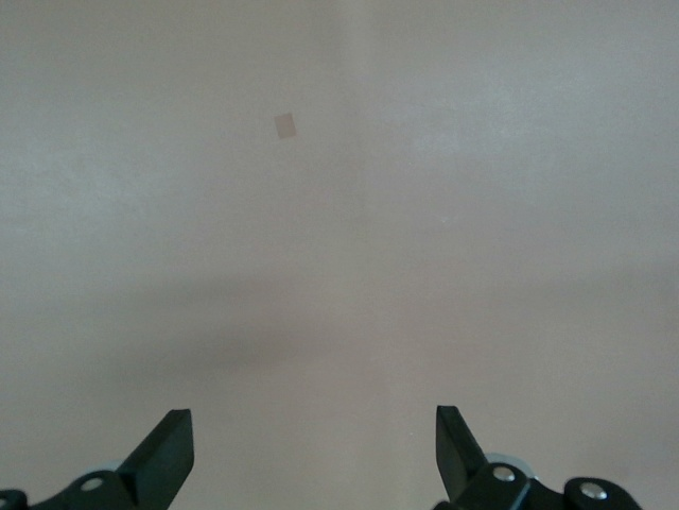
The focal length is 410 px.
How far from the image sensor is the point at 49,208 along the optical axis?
53.9 cm

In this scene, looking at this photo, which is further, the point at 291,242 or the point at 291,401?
the point at 291,401

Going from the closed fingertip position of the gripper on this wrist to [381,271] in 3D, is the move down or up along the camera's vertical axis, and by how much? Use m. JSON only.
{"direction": "up", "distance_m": 0.046}

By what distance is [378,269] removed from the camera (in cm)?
56.1

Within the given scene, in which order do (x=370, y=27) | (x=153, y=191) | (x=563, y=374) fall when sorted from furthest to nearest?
(x=563, y=374), (x=153, y=191), (x=370, y=27)

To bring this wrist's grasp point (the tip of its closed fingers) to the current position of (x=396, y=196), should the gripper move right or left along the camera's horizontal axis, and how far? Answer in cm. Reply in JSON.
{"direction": "right", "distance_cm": 8.1}

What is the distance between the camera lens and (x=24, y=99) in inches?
20.24

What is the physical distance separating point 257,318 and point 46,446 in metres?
0.373

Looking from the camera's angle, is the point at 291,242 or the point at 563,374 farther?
the point at 563,374

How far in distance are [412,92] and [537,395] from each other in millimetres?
459

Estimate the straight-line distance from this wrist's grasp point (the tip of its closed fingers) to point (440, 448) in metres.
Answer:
0.050

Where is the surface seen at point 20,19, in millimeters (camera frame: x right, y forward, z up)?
(-390, 498, 291)

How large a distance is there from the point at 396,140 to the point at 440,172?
7.1cm

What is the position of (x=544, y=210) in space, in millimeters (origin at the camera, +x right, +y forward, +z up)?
(269, 545, 65)

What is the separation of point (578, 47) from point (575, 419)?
0.511 m

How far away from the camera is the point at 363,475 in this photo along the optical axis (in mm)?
617

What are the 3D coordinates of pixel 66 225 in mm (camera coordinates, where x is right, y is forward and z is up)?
(-369, 544, 45)

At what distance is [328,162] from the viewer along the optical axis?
1.754ft

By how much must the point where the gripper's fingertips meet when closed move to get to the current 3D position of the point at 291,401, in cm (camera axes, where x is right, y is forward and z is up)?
(-6.4, 42.9, -14.2)

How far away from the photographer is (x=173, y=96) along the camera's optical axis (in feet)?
1.691

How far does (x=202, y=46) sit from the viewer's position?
505 millimetres

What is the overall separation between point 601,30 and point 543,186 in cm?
19.8

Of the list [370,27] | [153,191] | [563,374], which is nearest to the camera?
[370,27]

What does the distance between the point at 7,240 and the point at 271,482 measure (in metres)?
0.502

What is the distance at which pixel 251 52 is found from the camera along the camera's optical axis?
1.662 ft

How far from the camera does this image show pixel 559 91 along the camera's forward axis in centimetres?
51.8

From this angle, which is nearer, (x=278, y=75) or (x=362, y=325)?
(x=278, y=75)
